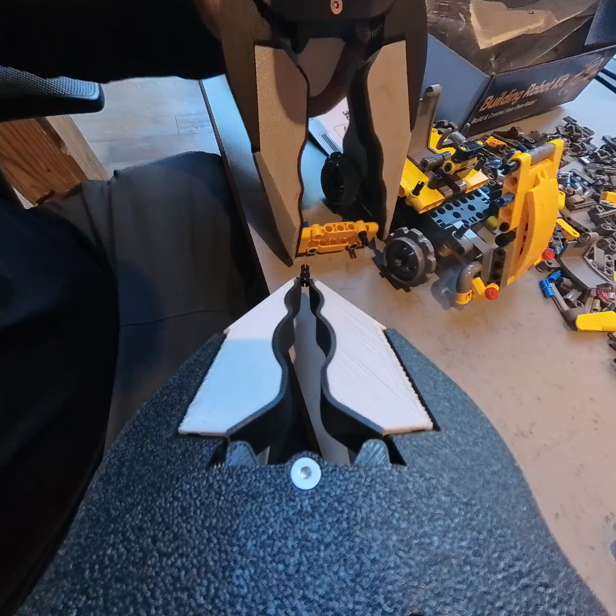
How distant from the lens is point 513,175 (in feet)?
0.46

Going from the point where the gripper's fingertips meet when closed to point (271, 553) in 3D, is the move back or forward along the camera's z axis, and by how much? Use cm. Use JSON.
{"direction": "back", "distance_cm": 11.1}

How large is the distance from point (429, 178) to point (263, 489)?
0.20 m

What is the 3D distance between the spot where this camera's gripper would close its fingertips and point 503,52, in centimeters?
30.3

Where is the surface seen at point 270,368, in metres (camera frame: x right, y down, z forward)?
(-0.011, 0.019, 0.080)

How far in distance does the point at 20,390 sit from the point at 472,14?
444mm

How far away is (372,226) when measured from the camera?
177 mm

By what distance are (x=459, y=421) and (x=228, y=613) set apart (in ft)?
0.20

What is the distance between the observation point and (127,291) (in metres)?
0.24

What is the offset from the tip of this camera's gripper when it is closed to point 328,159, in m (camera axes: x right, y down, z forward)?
(0.015, -0.096, 0.039)

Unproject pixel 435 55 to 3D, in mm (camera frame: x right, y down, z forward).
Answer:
(127, -252, 258)

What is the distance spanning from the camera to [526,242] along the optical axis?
153 mm

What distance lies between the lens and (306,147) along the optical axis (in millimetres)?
246

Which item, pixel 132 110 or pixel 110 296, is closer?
pixel 110 296

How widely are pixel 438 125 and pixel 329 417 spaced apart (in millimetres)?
327

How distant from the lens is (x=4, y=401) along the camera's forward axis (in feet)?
0.43

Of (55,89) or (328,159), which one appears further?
(55,89)

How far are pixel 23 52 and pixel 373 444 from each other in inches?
14.50

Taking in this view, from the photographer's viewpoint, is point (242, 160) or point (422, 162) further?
point (242, 160)

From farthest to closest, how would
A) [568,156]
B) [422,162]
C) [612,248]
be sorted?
[568,156]
[612,248]
[422,162]

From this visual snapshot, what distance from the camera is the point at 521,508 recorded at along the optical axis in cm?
5.0

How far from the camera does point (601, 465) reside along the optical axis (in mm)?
148

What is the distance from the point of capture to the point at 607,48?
0.911 ft

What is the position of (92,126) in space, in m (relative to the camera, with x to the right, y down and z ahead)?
(-1.005, -0.847, 1.204)

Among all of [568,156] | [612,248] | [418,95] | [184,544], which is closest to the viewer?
[184,544]

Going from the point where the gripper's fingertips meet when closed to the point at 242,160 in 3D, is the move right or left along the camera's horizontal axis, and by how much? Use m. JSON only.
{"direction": "left", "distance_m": 0.057}

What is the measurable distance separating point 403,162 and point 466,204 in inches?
2.16
